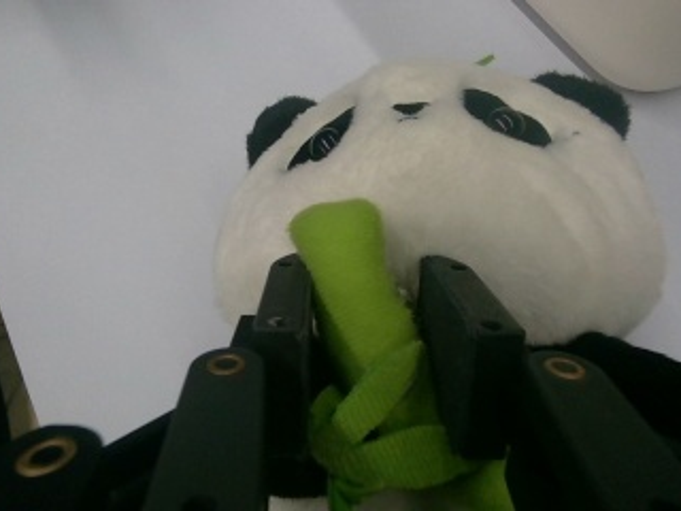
Is the spot at (477, 222) at less than 0.2 m from the camera? Write 1 for yes and 0 for no.
1
Give the range difference of the spot at (577, 133) relative to the spot at (464, 211). Tell me briefly.
Roughly 0.022 m farther from the camera.
the spot at (267, 322) further than 0.059 m from cam
Write 1 for yes and 0 for no.
1
The spot at (656, 30) is how far from the camera? Tell me briefly.
Close to 0.224 m.
How far away does the spot at (543, 335) sit from the point where this was shot? Tell me briefly.
0.110 m, roughly.
